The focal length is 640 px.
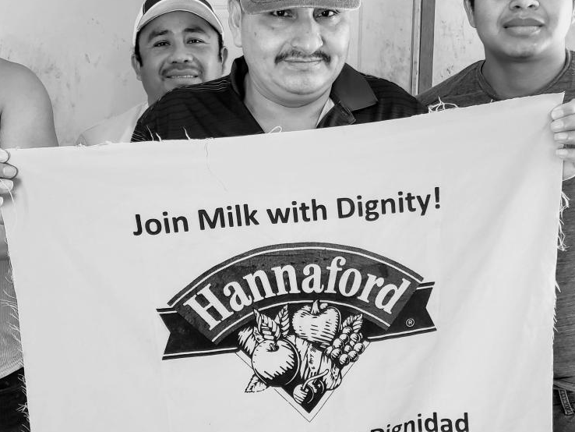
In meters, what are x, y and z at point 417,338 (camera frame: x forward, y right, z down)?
(1.22, 0.24, 0.23)

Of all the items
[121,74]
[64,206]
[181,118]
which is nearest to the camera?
[64,206]

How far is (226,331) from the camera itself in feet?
3.88

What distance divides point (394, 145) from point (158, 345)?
56cm

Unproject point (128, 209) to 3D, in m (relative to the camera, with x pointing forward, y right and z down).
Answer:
(1.13, -0.28, -0.01)

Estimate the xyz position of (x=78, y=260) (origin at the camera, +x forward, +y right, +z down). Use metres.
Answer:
(1.13, -0.37, 0.08)

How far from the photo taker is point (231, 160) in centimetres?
112

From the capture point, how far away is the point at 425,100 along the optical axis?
1670 mm

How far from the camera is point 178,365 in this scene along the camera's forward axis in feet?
3.87

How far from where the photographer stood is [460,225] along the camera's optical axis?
121cm

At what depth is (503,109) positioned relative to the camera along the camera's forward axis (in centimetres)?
117

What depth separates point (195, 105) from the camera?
1322mm

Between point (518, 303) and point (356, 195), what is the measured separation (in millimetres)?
377

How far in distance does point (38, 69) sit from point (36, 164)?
157cm

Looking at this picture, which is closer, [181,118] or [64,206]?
[64,206]

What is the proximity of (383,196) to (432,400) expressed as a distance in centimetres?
41

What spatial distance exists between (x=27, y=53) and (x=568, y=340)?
2.08m

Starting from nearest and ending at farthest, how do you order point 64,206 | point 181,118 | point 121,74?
point 64,206 → point 181,118 → point 121,74

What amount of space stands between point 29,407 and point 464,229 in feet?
2.82

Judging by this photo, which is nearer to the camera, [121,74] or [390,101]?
[390,101]

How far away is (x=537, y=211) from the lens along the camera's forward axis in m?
1.22

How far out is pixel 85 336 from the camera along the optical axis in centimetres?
115
